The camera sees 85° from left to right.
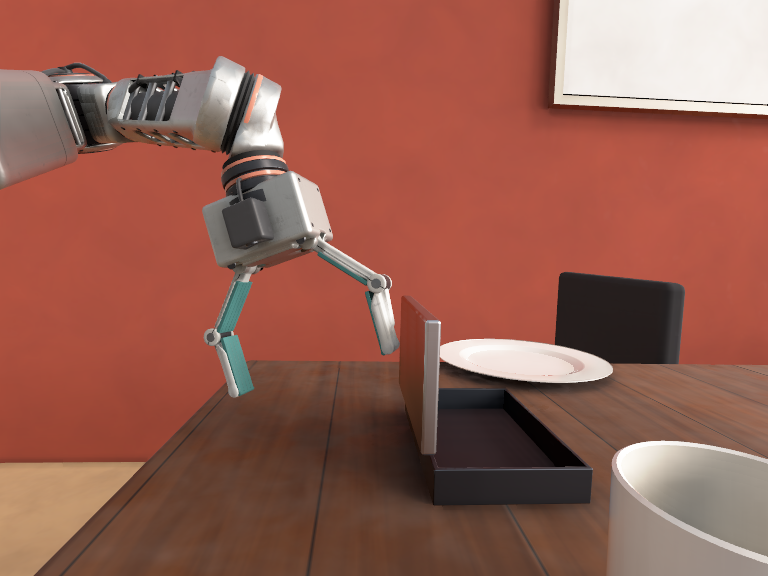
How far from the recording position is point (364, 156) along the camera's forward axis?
6.285ft

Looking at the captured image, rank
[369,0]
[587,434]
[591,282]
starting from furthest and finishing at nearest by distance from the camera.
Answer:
[369,0], [591,282], [587,434]

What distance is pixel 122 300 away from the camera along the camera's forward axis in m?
1.91

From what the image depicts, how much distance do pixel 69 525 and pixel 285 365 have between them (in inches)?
57.13

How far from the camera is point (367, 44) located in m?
1.87

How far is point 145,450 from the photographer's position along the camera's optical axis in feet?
6.47

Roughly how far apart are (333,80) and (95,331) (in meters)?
1.57

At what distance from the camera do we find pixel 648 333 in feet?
3.01

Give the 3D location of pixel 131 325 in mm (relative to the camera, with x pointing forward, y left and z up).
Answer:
(1918, 1154, -171)

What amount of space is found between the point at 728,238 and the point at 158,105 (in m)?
2.52

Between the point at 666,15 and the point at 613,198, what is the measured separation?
0.83 metres

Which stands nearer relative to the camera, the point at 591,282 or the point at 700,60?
the point at 591,282

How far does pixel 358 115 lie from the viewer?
189.8 cm

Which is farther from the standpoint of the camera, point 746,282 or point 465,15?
point 746,282

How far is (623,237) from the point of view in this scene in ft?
6.65

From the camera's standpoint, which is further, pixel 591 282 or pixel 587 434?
pixel 591 282

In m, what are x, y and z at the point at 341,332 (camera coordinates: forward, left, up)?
(1.982, 0.201, -0.210)

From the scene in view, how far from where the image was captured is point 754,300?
2.10 metres

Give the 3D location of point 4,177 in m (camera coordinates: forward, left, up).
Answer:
(0.381, 0.344, 0.100)

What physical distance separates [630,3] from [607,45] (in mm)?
207

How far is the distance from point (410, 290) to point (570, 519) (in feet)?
5.48

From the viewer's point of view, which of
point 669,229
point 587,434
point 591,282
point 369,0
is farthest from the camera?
point 669,229

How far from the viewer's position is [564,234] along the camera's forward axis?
6.586 feet
